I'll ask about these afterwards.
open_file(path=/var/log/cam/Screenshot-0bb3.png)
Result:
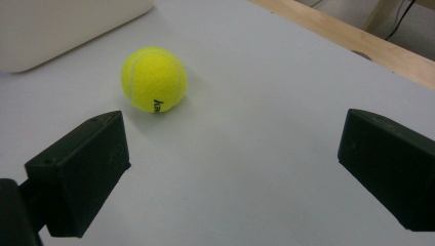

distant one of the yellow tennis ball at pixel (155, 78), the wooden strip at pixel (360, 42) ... the wooden strip
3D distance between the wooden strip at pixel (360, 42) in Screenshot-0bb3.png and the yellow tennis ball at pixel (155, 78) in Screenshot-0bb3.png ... 0.344 m
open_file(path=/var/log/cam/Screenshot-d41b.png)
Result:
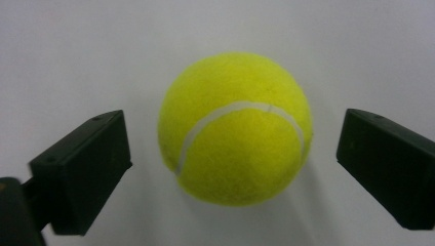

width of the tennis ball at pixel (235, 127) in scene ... 0.060 m
